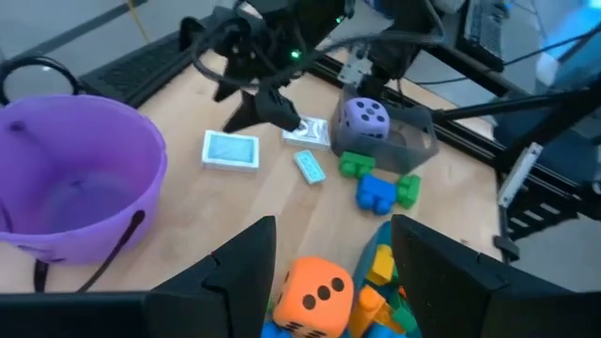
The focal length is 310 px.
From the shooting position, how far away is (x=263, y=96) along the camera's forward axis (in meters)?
0.330

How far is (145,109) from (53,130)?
0.175 metres

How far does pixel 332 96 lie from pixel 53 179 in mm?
529

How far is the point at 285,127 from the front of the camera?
0.351 meters

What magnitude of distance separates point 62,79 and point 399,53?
1.519 m

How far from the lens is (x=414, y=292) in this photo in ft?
0.288

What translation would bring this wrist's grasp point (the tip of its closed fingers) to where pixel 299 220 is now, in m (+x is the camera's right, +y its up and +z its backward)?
(-0.016, -0.058, -0.378)

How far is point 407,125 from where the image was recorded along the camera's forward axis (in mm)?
662

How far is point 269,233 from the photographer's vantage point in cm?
9.1

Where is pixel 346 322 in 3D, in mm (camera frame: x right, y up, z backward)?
(49, -171, -343)

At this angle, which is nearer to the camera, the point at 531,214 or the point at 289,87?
the point at 289,87

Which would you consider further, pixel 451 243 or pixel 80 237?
pixel 80 237

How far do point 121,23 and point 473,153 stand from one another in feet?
6.590

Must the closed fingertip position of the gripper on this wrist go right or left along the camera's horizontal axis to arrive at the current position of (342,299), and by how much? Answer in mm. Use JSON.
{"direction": "right", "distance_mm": 36}

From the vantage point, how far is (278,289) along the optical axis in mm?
415

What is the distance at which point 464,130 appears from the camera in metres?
0.733

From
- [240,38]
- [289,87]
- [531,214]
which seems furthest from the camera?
[531,214]

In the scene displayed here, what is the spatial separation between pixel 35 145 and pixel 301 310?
1.185ft

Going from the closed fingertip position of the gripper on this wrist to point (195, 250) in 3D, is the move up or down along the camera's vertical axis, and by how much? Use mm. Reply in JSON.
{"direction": "down", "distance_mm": 87}

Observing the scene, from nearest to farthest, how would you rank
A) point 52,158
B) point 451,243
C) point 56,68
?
1. point 451,243
2. point 52,158
3. point 56,68

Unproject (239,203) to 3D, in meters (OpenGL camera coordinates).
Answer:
(-0.098, -0.049, -0.473)

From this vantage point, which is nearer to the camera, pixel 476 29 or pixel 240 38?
pixel 240 38

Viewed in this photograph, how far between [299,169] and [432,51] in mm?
644

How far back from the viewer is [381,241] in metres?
0.473

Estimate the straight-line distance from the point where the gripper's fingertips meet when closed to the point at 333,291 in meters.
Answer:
0.278

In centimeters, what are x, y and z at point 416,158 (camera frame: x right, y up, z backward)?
(21.5, 2.6, -57.5)

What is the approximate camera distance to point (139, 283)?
36.9 cm
